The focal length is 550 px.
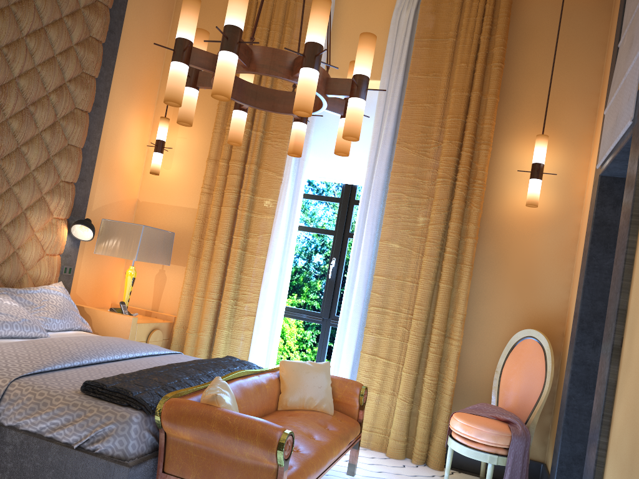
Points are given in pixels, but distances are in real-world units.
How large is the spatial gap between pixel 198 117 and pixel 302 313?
6.87 feet

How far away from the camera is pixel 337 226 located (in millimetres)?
4949

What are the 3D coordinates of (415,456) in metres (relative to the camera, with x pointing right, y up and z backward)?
(0.72, -1.52, -4.11)

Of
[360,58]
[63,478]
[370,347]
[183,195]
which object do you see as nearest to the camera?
[63,478]

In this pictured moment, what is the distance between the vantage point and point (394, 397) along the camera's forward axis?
4284mm

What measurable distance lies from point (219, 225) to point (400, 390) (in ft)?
6.70

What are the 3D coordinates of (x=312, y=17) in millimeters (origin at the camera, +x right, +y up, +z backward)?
(-29, 1042, -2462)

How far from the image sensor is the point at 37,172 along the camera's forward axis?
4075 mm

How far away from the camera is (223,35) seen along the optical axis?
2.39 m

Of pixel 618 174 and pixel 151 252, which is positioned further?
pixel 151 252

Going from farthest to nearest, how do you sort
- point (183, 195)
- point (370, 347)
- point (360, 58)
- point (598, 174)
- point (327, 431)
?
point (183, 195)
point (370, 347)
point (598, 174)
point (327, 431)
point (360, 58)

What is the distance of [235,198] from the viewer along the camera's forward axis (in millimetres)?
4807

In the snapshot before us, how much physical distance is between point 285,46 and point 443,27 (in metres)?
1.35

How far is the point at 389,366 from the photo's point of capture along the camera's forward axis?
4.33 meters

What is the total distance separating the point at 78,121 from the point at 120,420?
284cm

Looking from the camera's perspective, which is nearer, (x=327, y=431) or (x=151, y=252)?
(x=327, y=431)

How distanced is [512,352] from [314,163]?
2.36 meters

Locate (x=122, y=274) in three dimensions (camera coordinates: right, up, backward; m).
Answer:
(-1.88, -0.23, -5.30)

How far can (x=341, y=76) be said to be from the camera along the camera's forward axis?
4839mm

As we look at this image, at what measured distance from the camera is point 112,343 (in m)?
3.50

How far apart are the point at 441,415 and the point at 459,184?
1.74m

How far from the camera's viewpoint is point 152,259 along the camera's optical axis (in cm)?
466

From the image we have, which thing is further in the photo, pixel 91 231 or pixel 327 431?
pixel 91 231
